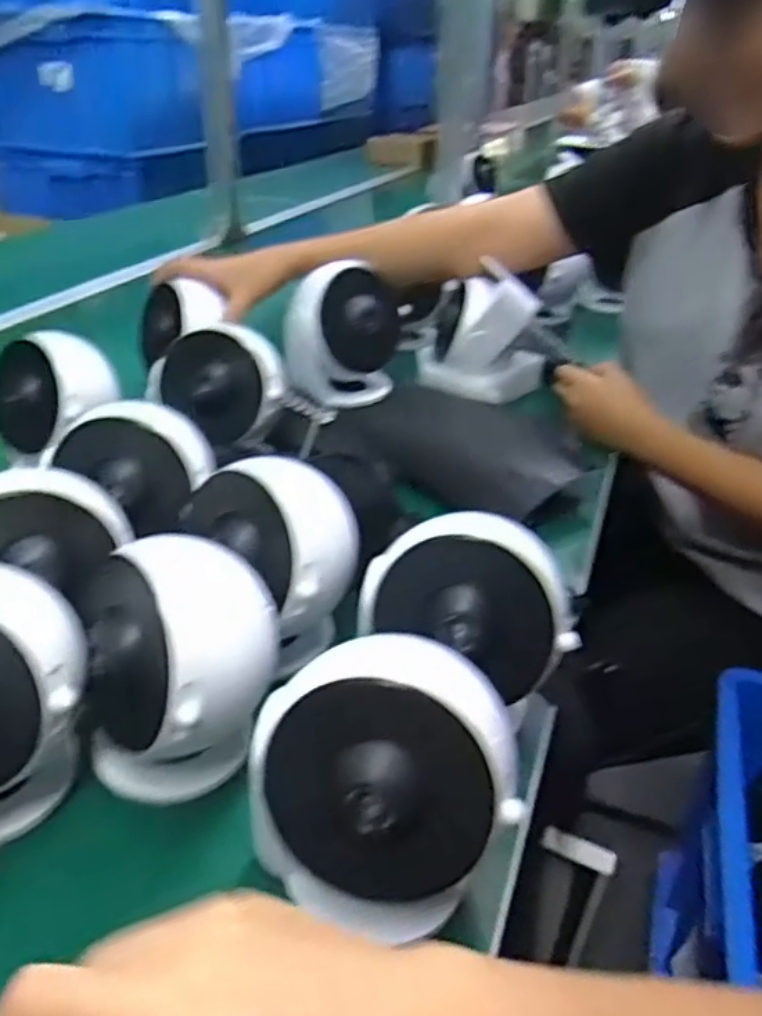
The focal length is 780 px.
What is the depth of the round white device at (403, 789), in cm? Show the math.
Opposite edges: (385, 634), (385, 944)
True size ≈ 13.4 cm
Size in the image = 944 - 634 = 310 px
Depth = focal length * true size / size in the image = 780 * 13.4 / 310 = 33.7 cm
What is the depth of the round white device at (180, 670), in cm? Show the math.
Opposite edges: (180, 534), (180, 804)
True size ≈ 13.3 cm
Size in the image = 804 - 534 = 270 px
Depth = focal length * true size / size in the image = 780 * 13.3 / 270 = 38.4 cm
